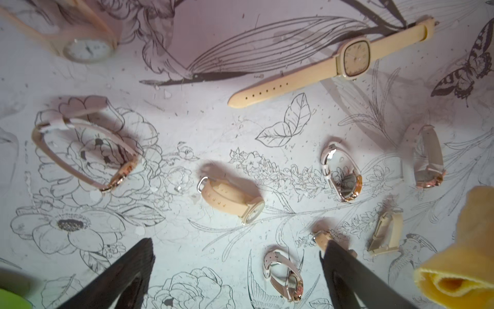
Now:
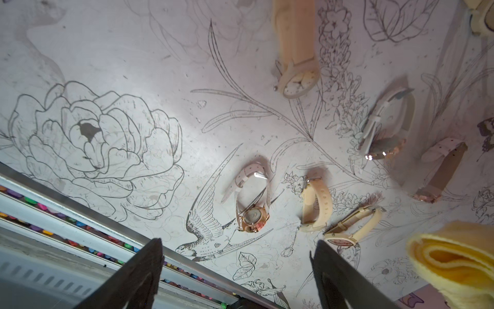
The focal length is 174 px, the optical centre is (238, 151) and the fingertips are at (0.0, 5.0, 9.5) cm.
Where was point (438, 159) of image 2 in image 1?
[415, 144]
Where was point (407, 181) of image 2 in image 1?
[404, 173]
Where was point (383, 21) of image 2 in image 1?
[279, 134]
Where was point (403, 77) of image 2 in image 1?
[326, 137]
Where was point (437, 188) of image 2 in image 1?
[435, 167]
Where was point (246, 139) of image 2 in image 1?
[251, 246]
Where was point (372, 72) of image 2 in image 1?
[299, 155]
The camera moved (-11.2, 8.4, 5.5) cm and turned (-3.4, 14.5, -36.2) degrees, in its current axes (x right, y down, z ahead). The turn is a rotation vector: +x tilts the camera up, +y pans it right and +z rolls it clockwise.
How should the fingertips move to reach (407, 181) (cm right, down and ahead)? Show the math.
Match in image 1: (404, 173)
Lens distortion: small
Without the rotation = (404, 173) rotated by (3.4, -14.5, 36.2) degrees = (303, 226)
Shift in x = 303 - 407 = -104 px
Pixels from centre = 303 - 238 = 65 px
Depth = (focal length * move right - pixels from centre * move ahead) / shift = (174 * (-11.2) - 65 * 5.5) / (-104) = (-1948.8 - 357.5) / (-104) = -2306.3 / (-104) = 22.2 cm
Right of the camera ~ 21.8 cm
Down from the camera ~ 3.6 cm
From the fingertips = (right, down, depth) - fingertips = (21.8, 3.6, 22.2) - (0.0, 5.0, 9.5) = (21.8, -1.4, 12.7) cm
Would the fingertips close on that exact spot? no
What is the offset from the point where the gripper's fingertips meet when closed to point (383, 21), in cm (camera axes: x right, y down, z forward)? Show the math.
Match in image 1: (279, 134)
Lens distortion: small
Without the rotation = (279, 134) rotated by (3.4, -14.5, 36.2) degrees = (242, 138)
Shift in x = 242 - 383 = -141 px
Pixels from centre = 242 - 238 = 4 px
Depth = (focal length * move right - pixels from centre * move ahead) / shift = (174 * (-11.2) - 4 * 5.5) / (-141) = (-1948.8 - 22) / (-141) = -1970.8 / (-141) = 14.0 cm
Right of the camera ~ 11.8 cm
Down from the camera ~ -9.9 cm
From the fingertips = (right, down, depth) - fingertips = (11.8, -9.9, 14.0) - (0.0, 5.0, 9.5) = (11.8, -14.9, 4.5) cm
Would the fingertips close on that exact spot? no
